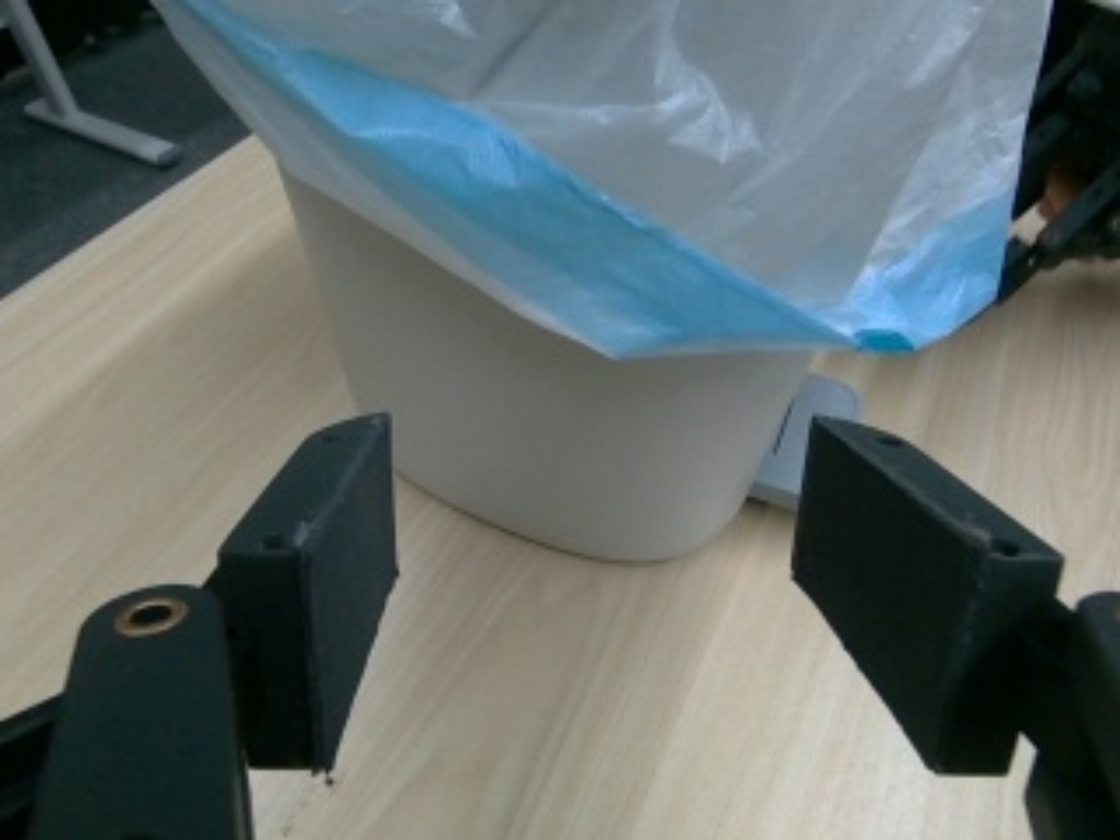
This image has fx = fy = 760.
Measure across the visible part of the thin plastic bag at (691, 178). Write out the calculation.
True size ≈ 18.5 cm
Endpoints: (295, 178), (1013, 178)
Size in pixels = 1013 − 295 = 718 px
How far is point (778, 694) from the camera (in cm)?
27.0
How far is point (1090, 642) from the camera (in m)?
0.062
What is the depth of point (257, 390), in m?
0.369
